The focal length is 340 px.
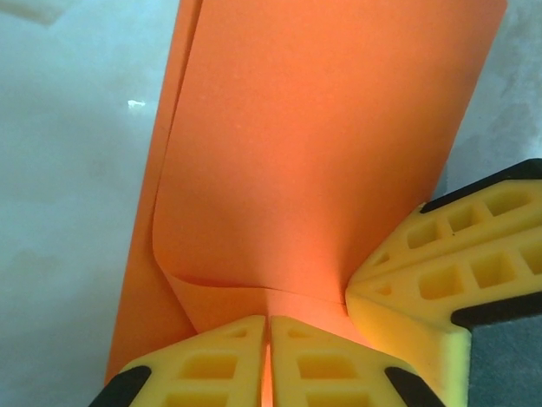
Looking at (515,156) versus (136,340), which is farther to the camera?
(515,156)

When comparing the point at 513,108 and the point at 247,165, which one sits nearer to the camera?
the point at 247,165

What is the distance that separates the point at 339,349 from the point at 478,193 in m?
0.06

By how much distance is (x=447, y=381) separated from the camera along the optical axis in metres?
0.07

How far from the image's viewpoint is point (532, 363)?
6.4 centimetres

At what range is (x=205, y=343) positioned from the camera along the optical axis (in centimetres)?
7.3

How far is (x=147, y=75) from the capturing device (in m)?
0.06

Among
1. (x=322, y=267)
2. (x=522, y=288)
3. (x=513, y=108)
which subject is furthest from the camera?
(x=513, y=108)

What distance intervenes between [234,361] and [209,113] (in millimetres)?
51

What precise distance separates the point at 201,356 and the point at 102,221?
34 millimetres

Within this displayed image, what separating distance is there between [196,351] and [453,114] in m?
0.11

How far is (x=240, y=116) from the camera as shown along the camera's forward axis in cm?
7.4

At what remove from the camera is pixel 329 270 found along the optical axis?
0.10 metres

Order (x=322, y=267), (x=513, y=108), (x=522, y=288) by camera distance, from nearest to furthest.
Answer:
1. (x=522, y=288)
2. (x=322, y=267)
3. (x=513, y=108)

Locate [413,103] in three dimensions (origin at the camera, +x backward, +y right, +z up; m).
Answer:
(-0.103, 0.043, 0.030)

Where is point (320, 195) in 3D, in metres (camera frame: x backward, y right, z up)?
(-0.092, 0.013, 0.002)

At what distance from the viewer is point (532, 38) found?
128 millimetres

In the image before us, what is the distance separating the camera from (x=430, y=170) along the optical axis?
11.6 centimetres

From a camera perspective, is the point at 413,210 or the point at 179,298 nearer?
the point at 179,298

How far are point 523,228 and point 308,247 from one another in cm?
4.9

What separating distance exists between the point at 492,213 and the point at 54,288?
10.0 cm

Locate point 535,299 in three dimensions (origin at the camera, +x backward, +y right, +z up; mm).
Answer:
(-59, 46, -17)

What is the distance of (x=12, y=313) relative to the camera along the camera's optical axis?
6.0cm
